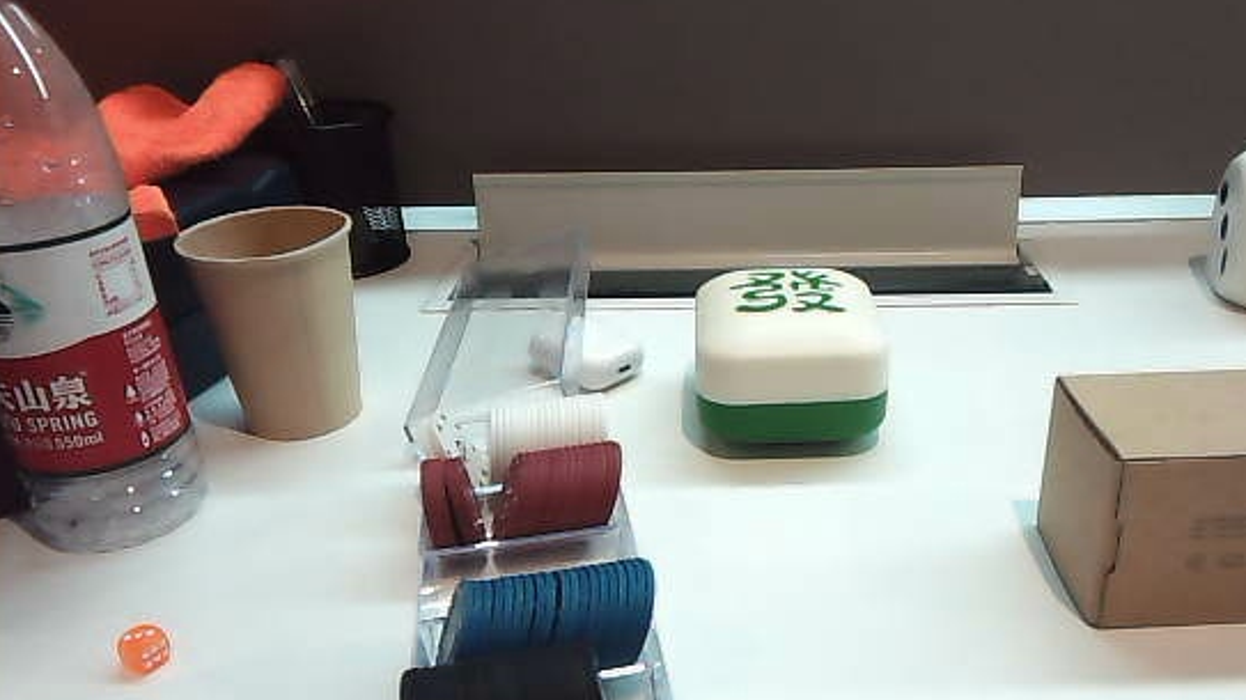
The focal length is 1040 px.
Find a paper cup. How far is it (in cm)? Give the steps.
Location: (271, 320)
Opposite edges: (260, 209), (278, 438)
Apparent size = √((278 - 260)² + (438 - 209)²) = 230 px
Physical size ≈ 10.9 cm
Depth = focal length × physical size / apparent size = 1040 × 10.9 / 230 = 49.3 cm
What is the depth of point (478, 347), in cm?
57.2
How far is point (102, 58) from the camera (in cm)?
69.8
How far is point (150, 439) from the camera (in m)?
0.408
